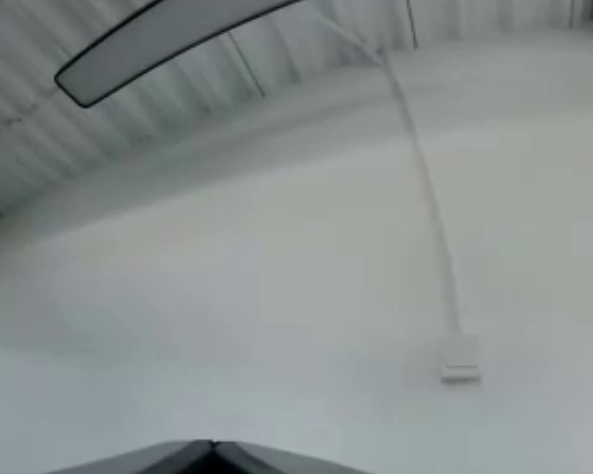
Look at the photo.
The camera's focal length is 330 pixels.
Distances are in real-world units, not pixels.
The vector from the spot at (141, 130) to the spot at (154, 200) has a length of 0.53 metres.
The vector from the spot at (109, 273) to the spot at (150, 330) has a length of 0.40 metres.
The vector from the spot at (280, 304) to the spot at (213, 228) has a length of 0.41 metres.
The z-distance from the camera to the spot at (154, 200) is 1.34 metres.
The distance from the camera to the spot at (141, 130) exceeds that to the spot at (150, 330) by 0.61 metres.
